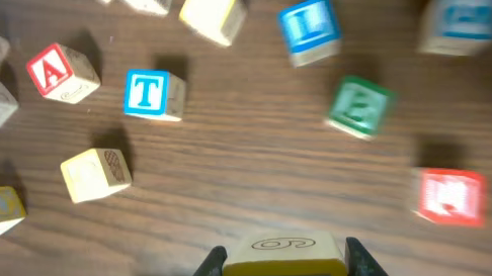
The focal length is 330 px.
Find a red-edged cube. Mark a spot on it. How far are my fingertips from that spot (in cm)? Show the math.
Where the fingertips would meet: pixel (276, 272), depth ≈ 9.5 cm
Red-edged cube: pixel (449, 198), depth ≈ 19.2 cm
Forward = object depth − fingertip depth = 19.2 − 9.5 = 9.7 cm
Right of the fingertips ≈ 10.1 cm
Down from the fingertips ≈ -0.8 cm
Distance = √(forward² + right² + down²) = √(9.7² + 10.1² + (-0.8)²) = 14.0 cm
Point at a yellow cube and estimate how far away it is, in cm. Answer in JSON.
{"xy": [94, 172], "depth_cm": 22.4}
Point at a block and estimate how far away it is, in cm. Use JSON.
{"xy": [283, 269], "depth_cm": 7.6}
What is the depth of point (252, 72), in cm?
24.1
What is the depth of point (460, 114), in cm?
22.0
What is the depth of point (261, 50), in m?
0.241
